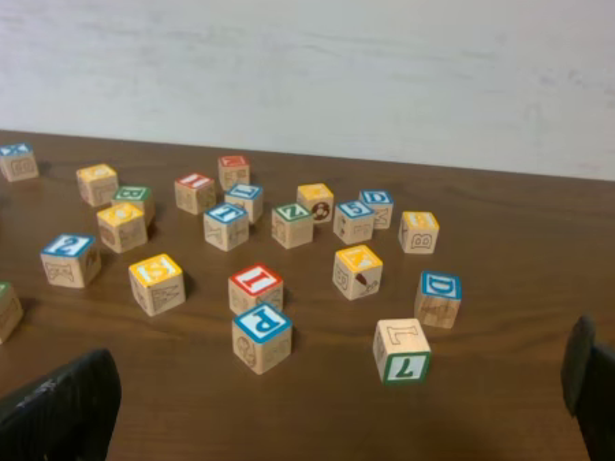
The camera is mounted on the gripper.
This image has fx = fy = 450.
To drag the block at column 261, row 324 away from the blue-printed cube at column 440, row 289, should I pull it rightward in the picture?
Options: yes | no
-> no
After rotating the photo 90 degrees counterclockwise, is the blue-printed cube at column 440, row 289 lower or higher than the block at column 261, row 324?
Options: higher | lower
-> higher
